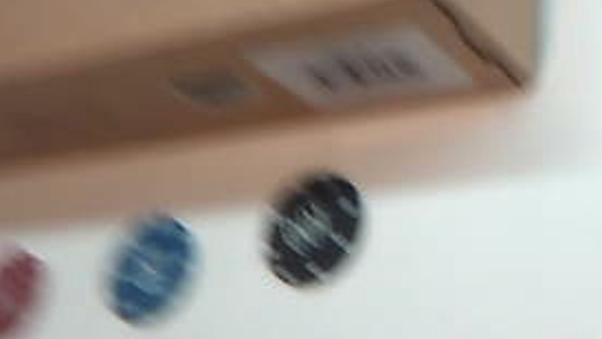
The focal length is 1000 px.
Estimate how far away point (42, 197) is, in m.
0.391
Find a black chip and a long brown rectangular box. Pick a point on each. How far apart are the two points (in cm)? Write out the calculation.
Black chip: pixel (313, 227), depth ≈ 32.1 cm
Long brown rectangular box: pixel (176, 1), depth ≈ 29.6 cm
Offset across the image ≈ 7.8 cm
Depth offset = 32.1 - 29.6 = 2.5 cm
Distance = √(offset across the image² + depth offset²) = √(7.8² + 2.5²) = 8.2 cm
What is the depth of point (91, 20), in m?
0.311
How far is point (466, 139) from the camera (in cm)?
30.7
